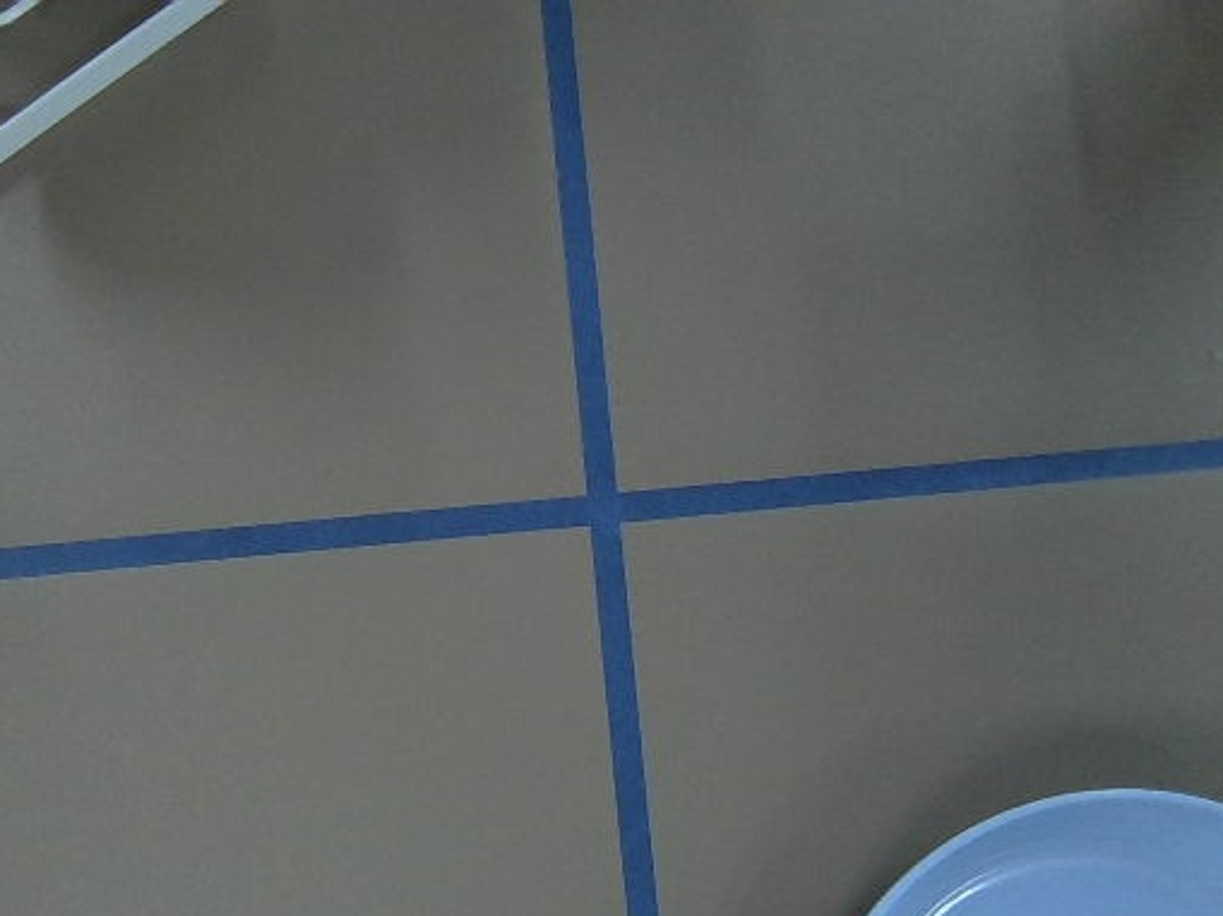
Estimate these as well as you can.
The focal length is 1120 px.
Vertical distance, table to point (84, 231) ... 0.0cm
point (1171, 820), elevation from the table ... 2.4cm
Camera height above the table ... 35.9cm
